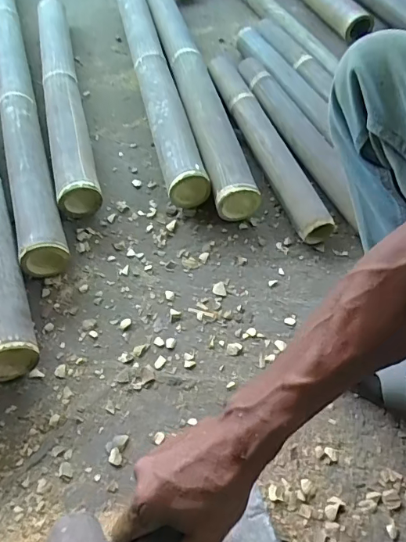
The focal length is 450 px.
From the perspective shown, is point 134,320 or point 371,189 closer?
point 371,189

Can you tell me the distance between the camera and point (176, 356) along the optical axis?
2.278 feet

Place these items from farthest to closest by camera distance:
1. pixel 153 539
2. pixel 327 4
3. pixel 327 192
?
pixel 327 4 > pixel 327 192 > pixel 153 539

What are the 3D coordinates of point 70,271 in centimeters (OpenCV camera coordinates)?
(-23.9, 0.0, 80.6)

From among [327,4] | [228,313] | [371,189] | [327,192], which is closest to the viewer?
[371,189]

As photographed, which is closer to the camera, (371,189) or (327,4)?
(371,189)

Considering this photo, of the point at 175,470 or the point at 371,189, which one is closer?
the point at 175,470

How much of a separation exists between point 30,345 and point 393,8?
1.16 metres

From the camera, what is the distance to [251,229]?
0.84 m

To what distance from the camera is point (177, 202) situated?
0.86 m

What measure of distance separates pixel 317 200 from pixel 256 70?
380 millimetres

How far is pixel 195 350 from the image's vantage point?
701mm

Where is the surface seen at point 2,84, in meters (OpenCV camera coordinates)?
(-0.481, -0.448, 1.064)

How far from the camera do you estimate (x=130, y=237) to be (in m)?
0.85

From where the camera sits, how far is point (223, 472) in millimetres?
345

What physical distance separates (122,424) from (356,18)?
45.18 inches

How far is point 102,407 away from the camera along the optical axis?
2.153ft

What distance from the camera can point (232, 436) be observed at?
13.96 inches

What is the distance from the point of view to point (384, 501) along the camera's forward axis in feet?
1.86

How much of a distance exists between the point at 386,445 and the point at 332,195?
0.44 metres

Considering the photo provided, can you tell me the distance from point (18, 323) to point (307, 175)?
579 mm

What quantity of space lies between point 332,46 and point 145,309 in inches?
31.90

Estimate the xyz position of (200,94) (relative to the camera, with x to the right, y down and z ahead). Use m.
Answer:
(-0.005, -0.386, 0.969)
